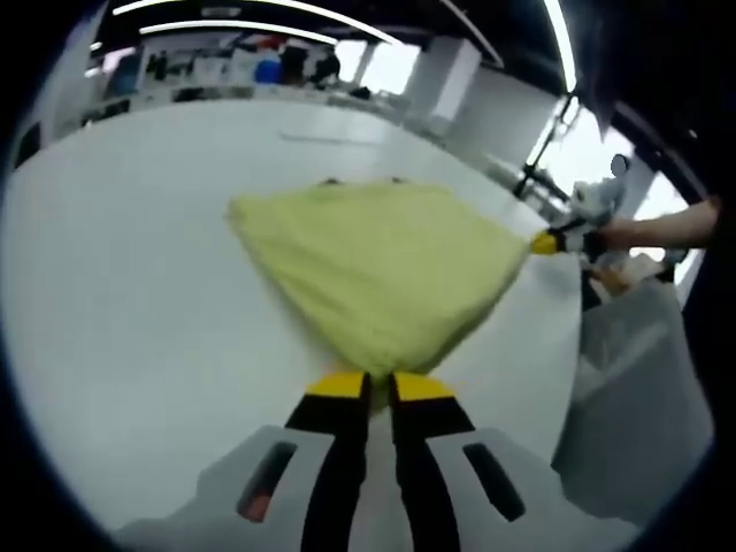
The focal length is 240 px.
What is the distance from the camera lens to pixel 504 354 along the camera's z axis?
182mm

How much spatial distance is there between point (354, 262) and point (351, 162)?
0.278m

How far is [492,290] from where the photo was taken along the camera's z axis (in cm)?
22.3

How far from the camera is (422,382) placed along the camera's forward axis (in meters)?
0.100

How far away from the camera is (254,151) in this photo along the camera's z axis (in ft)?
1.030

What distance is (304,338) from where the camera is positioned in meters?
0.136

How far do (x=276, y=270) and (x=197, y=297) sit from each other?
0.196ft

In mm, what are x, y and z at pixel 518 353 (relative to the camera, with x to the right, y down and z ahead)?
(129, 78, 189)

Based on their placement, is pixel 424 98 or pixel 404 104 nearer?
pixel 404 104

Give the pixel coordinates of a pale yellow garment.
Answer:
(380, 270)

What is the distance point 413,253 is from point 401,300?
6.8cm

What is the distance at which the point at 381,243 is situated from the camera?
0.220 meters

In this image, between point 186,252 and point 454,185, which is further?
point 454,185

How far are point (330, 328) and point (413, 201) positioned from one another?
234 mm

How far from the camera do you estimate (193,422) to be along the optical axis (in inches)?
2.94

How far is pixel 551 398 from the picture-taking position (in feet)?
0.518

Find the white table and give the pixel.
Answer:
[138,288]

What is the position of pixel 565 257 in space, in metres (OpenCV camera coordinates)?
(0.489, -0.031, 0.500)
